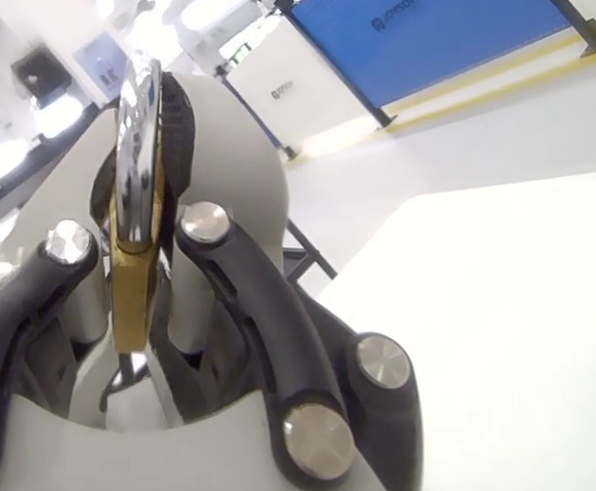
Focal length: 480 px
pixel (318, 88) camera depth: 13 feet
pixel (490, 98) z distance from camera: 9 feet
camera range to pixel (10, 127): 16 feet
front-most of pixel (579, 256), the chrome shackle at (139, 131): The chrome shackle at (139, 131)
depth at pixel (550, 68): 8 feet
